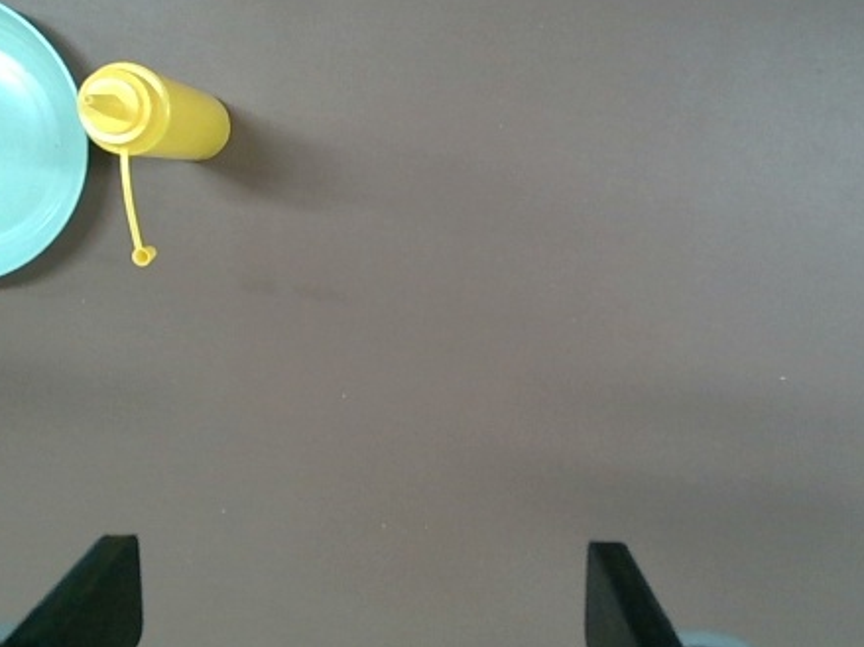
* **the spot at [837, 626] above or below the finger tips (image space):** below
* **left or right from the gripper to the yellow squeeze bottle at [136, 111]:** left
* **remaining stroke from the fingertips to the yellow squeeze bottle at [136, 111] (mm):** 234
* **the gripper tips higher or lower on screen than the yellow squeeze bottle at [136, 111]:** lower
